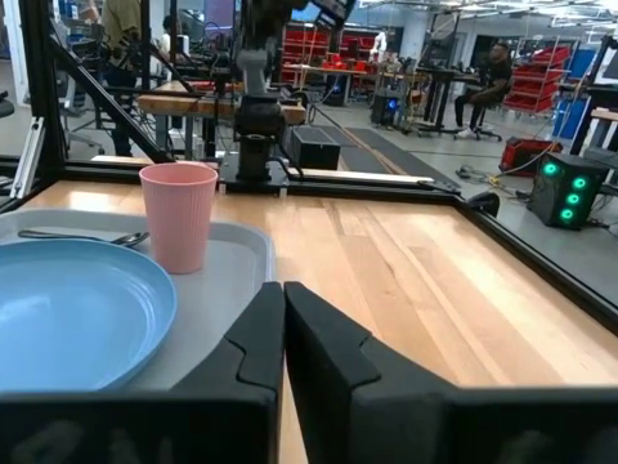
Relative to the plate located at 26,316, is steering to the right a move away from or toward it?
Answer: away from
To turn away from the plate located at 26,316, should the wrist camera pan right or left?
Answer: right
Swinging the camera left or right: which one points it more away from the cup located at 180,237?
Answer: right
Before grasping, the arm should get the cup located at 180,237 into the image centre. Should the camera yaw left or right?
Answer: left
